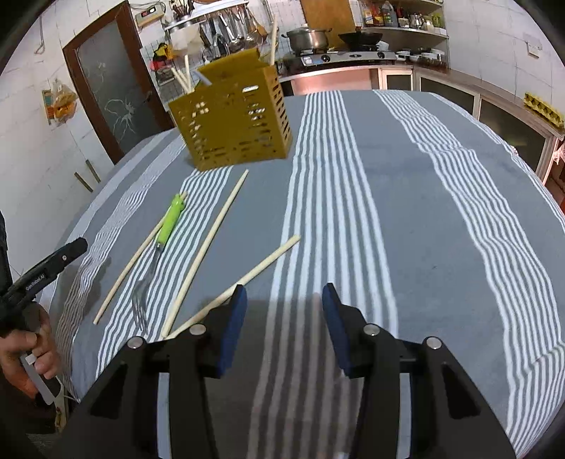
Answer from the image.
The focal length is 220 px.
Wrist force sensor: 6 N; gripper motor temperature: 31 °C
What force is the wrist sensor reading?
The wrist force sensor reads 6 N.
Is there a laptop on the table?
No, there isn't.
Taking 10 cm as the threshold, is the point at x=166, y=230 beyond it from the camera?
yes
what depth is the holder at x=233, y=120 at
Round it. Tell me briefly.
Maybe 26 cm.
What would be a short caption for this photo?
Utensils on a striped kitchen tablecloth
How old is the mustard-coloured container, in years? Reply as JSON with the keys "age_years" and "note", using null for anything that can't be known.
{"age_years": null, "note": "The photo can't show how old the container is."}
